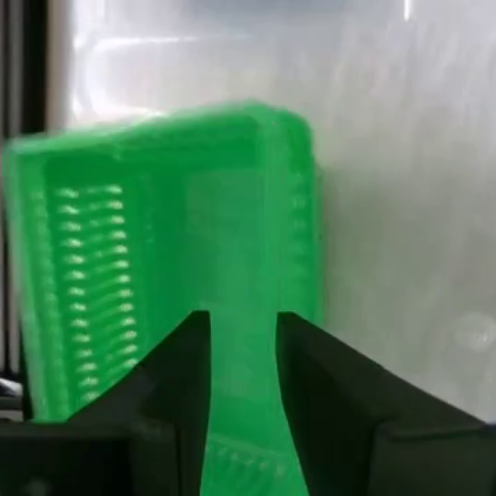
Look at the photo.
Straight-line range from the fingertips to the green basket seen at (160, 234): eleven centimetres.
